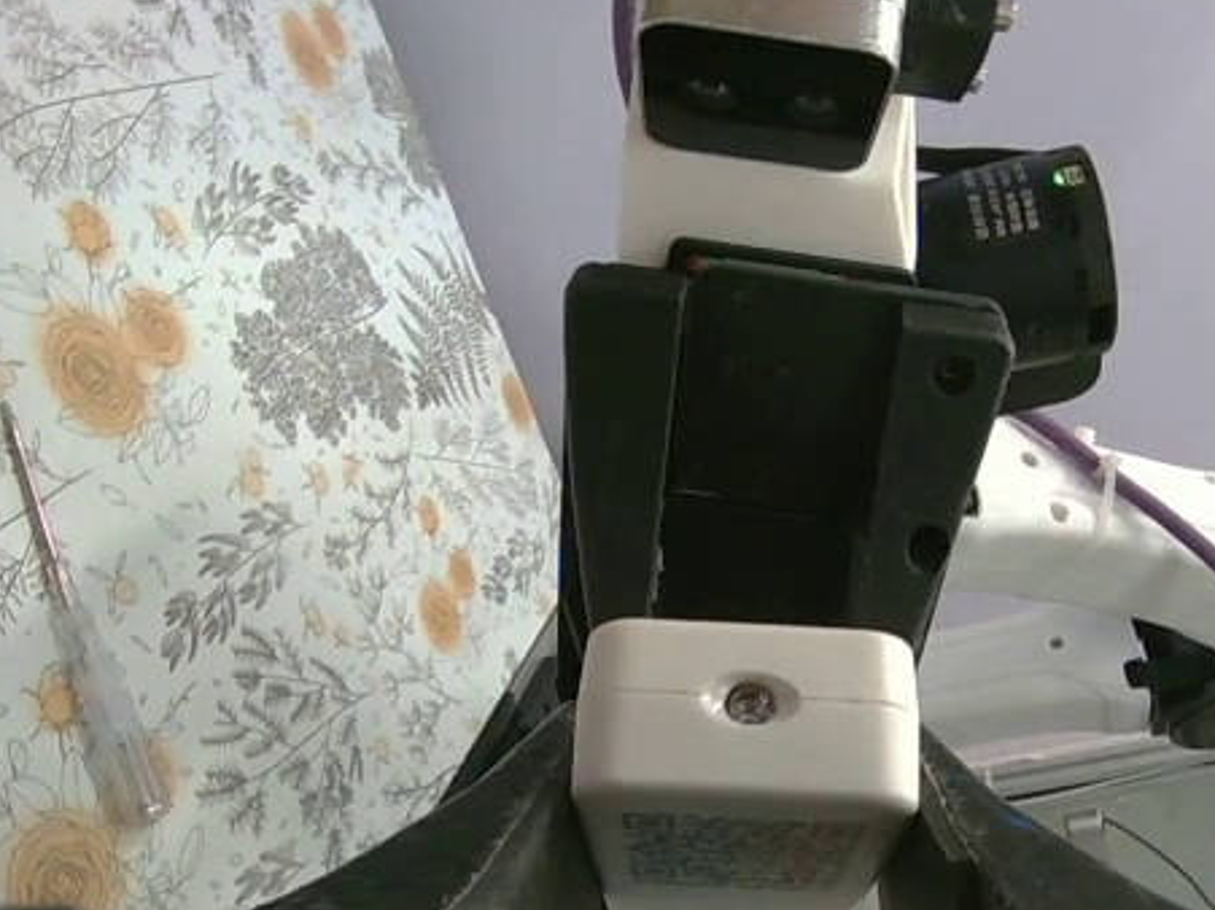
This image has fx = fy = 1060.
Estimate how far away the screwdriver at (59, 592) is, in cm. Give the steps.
Physical size ≈ 12.5 cm
Edges: (6, 444), (143, 824)
Size in the image = √((143 − 6)² + (824 − 444)²) = 404 px
Distance = focal length × physical size / size in the image = 1060 × 12.5 / 404 = 32.8 cm
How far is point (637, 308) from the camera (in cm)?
18.7
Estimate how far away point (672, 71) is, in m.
0.169
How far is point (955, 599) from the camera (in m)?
0.782
